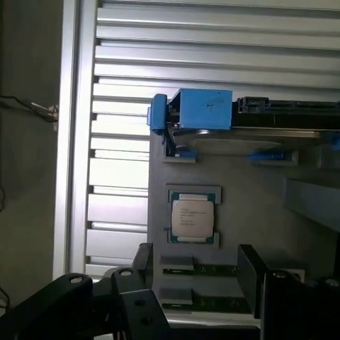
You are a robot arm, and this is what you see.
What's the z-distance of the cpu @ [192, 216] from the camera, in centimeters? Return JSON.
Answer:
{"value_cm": 28.1}
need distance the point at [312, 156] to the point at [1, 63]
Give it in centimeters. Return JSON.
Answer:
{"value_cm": 122.0}
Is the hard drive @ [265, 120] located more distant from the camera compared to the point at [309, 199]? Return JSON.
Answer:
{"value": false}
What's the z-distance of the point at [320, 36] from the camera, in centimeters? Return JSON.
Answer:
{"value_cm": 28.9}
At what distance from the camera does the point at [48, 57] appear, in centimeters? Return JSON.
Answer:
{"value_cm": 108.7}
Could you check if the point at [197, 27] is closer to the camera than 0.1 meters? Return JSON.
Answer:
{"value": false}
